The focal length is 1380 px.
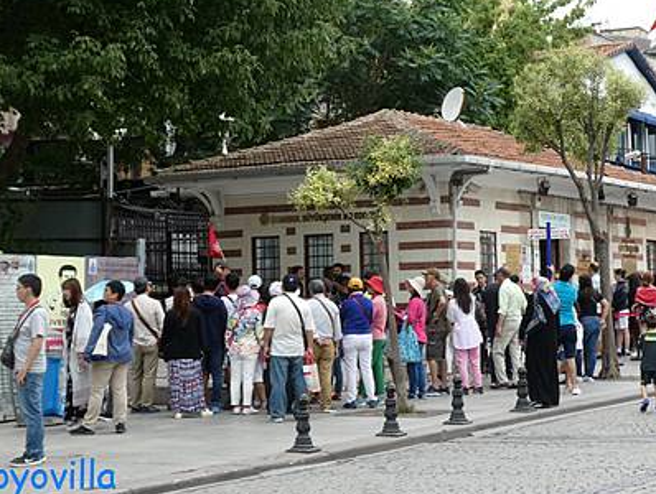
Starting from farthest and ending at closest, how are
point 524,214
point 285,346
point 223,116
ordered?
point 524,214 > point 223,116 > point 285,346

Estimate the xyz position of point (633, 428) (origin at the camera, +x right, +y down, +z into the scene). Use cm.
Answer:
(384, 229, 1727)

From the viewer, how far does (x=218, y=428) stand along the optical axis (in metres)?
18.4

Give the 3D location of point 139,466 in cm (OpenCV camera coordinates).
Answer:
(-196, 229, 1449)

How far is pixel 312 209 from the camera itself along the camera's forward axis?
27.8m

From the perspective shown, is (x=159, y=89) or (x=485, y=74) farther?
(x=485, y=74)

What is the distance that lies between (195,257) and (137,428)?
482 inches

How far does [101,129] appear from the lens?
69.6 ft

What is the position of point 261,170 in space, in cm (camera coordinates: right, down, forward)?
(-133, -153, 2757)

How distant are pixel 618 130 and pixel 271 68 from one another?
22.7ft

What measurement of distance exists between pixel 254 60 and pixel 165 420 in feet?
18.3

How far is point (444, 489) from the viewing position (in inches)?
486

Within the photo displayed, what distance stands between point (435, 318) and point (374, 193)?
4346 mm

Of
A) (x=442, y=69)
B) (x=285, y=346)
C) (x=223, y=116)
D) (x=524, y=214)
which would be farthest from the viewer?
(x=442, y=69)

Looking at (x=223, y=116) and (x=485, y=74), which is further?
(x=485, y=74)

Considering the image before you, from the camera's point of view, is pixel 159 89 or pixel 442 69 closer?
pixel 159 89

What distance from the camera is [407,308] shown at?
879 inches

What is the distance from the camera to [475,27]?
140 ft

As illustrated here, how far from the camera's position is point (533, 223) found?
30637mm

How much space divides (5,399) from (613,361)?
11.8m

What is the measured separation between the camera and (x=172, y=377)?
20214mm

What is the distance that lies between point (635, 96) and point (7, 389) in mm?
12069

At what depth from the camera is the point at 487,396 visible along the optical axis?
23184mm
